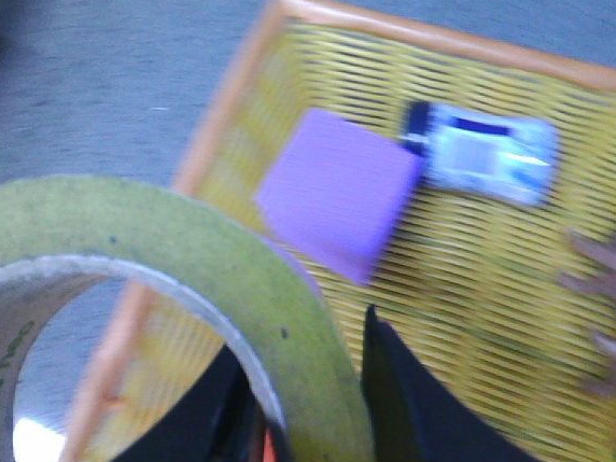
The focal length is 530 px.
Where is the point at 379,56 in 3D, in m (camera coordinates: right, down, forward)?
(0.040, -0.097, 0.296)

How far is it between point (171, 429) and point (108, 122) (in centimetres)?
31.6

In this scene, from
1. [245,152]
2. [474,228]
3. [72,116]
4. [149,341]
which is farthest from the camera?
[72,116]

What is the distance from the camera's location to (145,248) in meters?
0.096

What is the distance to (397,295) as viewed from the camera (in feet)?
0.999

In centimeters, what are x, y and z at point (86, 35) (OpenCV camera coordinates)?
(-15.7, -13.9, 37.5)

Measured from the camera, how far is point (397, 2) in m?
0.383

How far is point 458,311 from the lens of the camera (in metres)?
0.301

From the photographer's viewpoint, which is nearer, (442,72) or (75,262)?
(75,262)

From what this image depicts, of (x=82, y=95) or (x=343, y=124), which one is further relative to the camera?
(x=82, y=95)

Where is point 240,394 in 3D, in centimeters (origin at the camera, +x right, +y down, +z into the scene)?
(-1.1, 2.7, 8.8)

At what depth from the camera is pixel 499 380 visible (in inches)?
11.46

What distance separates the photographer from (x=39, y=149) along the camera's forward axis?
0.346m

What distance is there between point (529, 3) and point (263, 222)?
253 millimetres

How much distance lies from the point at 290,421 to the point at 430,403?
2.8 centimetres

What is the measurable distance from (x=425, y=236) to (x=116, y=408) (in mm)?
189

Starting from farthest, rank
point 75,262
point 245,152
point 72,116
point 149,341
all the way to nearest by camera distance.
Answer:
point 72,116 → point 245,152 → point 149,341 → point 75,262

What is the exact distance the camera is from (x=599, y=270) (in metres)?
0.300

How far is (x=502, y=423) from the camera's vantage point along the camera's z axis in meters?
0.283

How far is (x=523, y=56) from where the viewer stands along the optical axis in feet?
0.928

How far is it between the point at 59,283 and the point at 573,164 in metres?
0.283

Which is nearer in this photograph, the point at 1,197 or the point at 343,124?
the point at 1,197

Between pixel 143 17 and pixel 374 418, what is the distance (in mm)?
362
